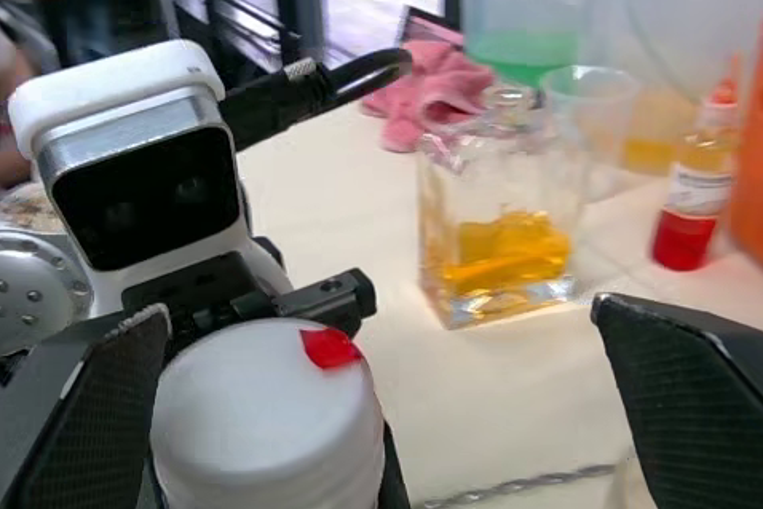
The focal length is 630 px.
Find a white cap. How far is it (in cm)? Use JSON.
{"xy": [267, 439], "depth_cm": 9.6}
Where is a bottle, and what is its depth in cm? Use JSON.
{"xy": [703, 155], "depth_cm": 39.7}
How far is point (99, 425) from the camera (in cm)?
7.2
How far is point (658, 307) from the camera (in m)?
0.089
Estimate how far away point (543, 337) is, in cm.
39.2
